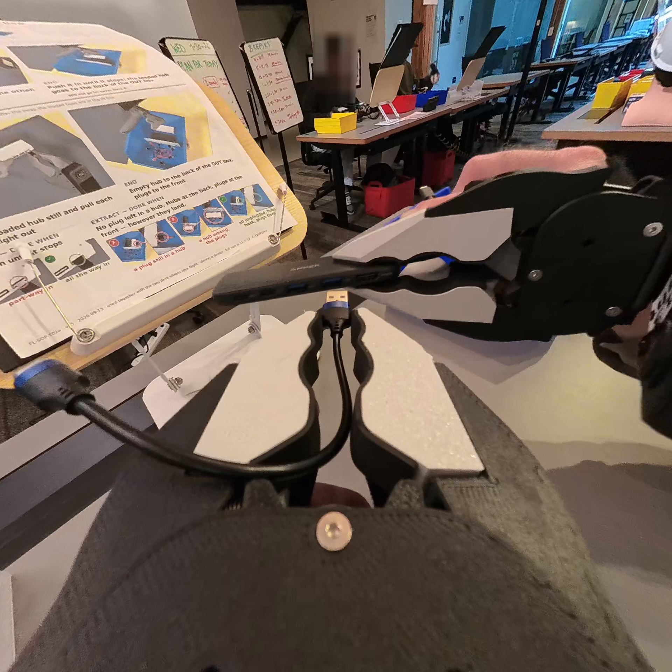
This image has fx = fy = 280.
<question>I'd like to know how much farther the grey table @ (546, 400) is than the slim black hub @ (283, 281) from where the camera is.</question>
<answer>0.153 metres</answer>
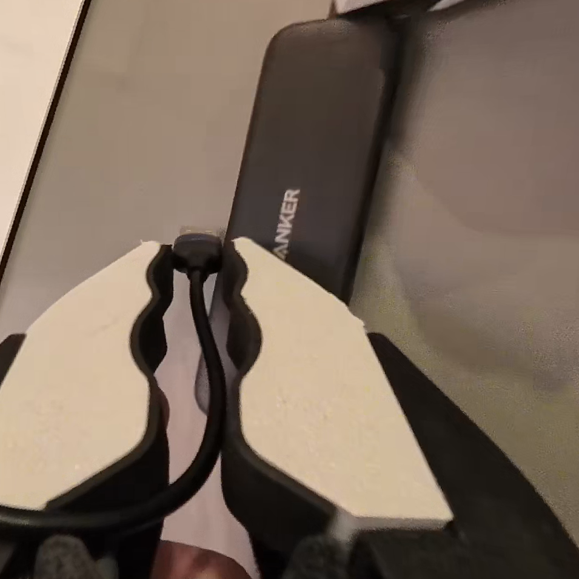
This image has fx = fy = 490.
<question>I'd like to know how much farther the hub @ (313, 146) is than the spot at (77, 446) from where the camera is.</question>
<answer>0.075 metres</answer>
